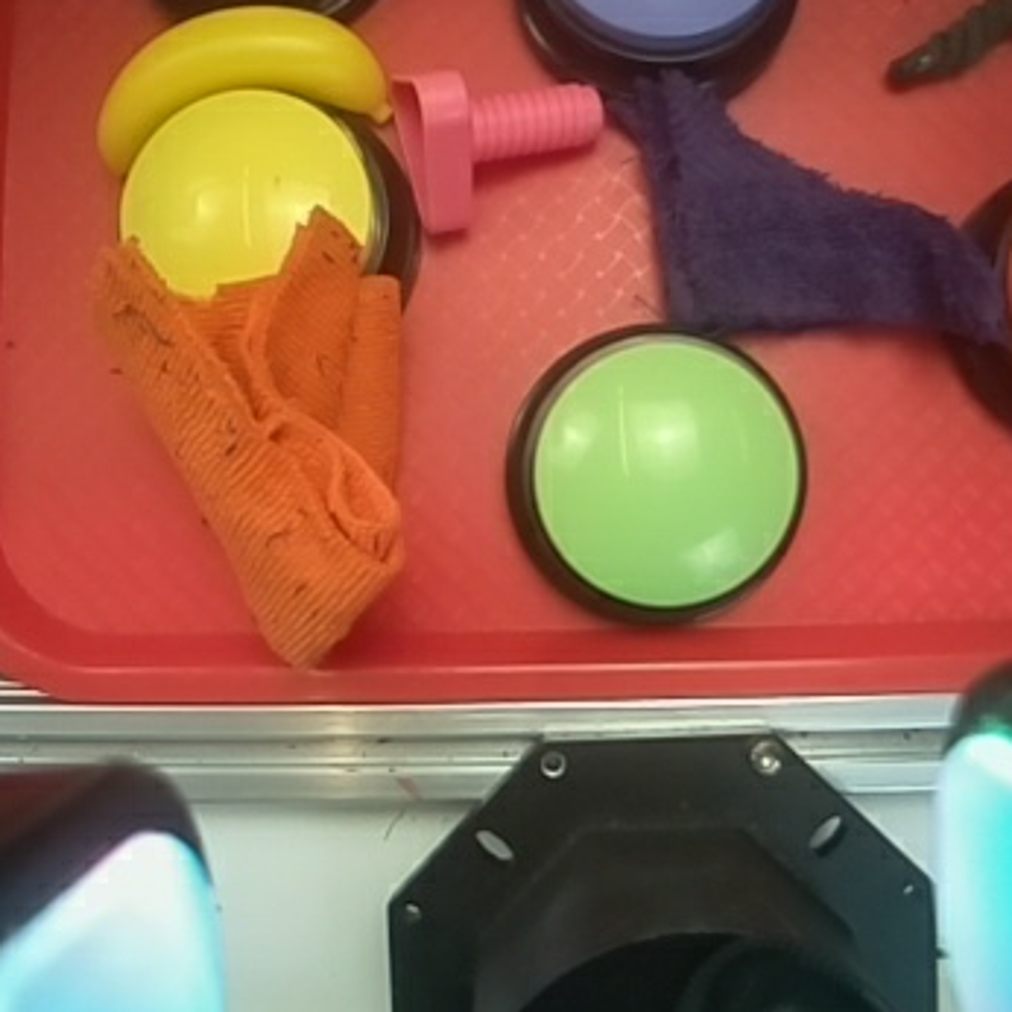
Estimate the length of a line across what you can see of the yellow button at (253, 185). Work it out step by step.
Physical span ~ 6.8 cm
Edges: (122, 215), (364, 161)
Apparent span = sqrt((364 - 122)**2 + (215 - 161)**2) = 248 px
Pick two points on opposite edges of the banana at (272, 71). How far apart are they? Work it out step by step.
Physical span ~ 7.8 cm
Edges: (105, 106), (368, 52)
Apparent span = sqrt((368 - 105)**2 + (106 - 52)**2) = 268 px
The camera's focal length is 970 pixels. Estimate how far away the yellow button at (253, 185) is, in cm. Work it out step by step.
Depth = focal length * physical span / apparent span = 970 * 6.8 / 248 = 26.6 cm
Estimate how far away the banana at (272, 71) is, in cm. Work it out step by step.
Depth = focal length * physical span / apparent span = 970 * 7.8 / 268 = 28.2 cm
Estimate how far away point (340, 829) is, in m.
0.284
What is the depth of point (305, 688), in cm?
27.9
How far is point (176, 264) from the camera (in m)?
0.252
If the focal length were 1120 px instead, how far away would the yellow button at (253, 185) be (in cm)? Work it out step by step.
Depth = focal length * physical span / apparent span = 1120 * 6.8 / 248 = 30.7 cm
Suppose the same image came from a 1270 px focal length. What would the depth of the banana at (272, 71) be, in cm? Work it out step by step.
Depth = focal length * physical span / apparent span = 1270 * 7.8 / 268 = 37.0 cm
